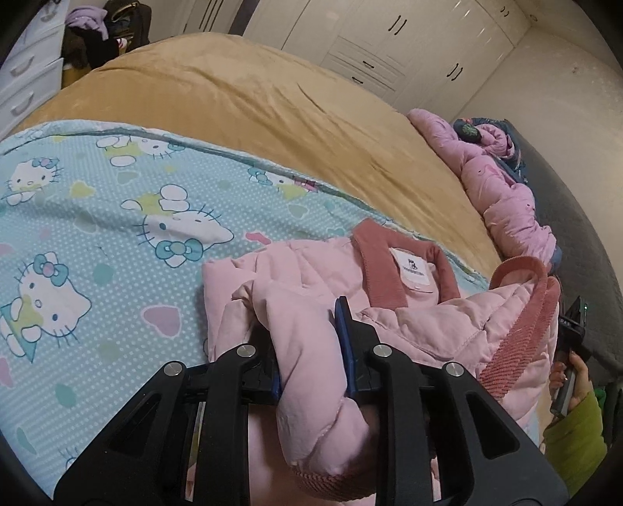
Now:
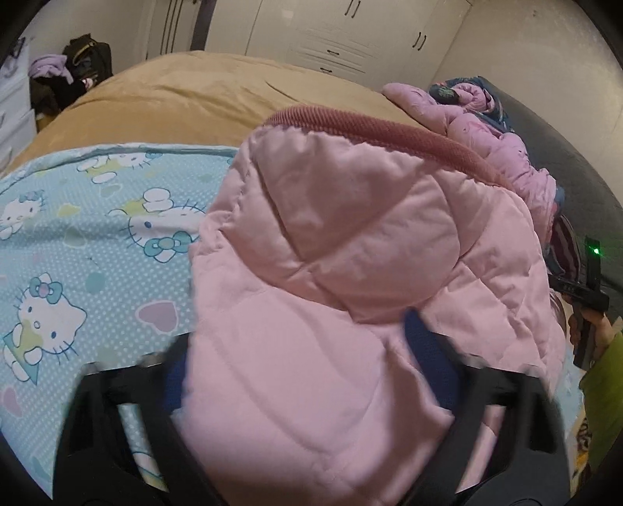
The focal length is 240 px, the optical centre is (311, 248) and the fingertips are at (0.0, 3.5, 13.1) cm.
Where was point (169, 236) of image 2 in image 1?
[181, 241]
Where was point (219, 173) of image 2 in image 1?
[238, 182]
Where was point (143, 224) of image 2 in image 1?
[157, 224]
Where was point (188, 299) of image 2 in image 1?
[192, 308]
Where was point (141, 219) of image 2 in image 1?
[157, 219]
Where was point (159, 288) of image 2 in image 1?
[166, 293]
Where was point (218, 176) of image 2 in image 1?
[237, 184]
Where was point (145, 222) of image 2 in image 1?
[160, 223]
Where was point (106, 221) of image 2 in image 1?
[120, 213]
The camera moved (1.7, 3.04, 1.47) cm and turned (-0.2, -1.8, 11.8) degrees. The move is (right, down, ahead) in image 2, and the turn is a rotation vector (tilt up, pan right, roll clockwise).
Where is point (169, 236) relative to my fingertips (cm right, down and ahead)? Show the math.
In image 1: (181, 241)
Lens distortion: too large to triangulate
Estimated depth ~ 20.6 cm
Right of the camera ~ -13.9 cm
Down from the camera ~ -1.1 cm
Offset = (right, down, depth) - fingertips = (-13.9, -1.1, 20.6) - (0.0, 3.5, 13.1) = (-13.9, -4.6, 7.5) cm
Between the fingers? no
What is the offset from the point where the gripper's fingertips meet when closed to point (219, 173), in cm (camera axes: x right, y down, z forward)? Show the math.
In image 1: (238, 182)
Lens distortion: too large to triangulate
Estimated depth ~ 28.7 cm
Right of the camera ~ -12.1 cm
Down from the camera ~ -9.8 cm
Offset = (right, down, depth) - fingertips = (-12.1, -9.8, 28.7) - (0.0, 3.5, 13.1) = (-12.1, -13.3, 15.6) cm
Between the fingers? no
